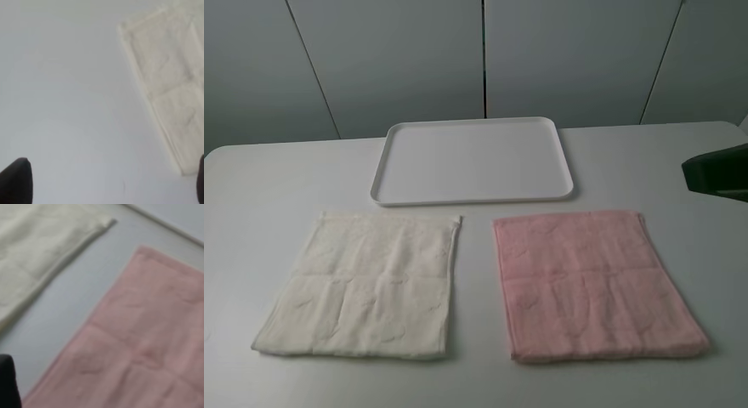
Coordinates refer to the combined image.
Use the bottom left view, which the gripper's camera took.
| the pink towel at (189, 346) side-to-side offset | Right 0.042 metres. |
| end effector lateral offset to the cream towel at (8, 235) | Left 0.166 metres. |
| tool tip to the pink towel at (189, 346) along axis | 0.226 metres. |
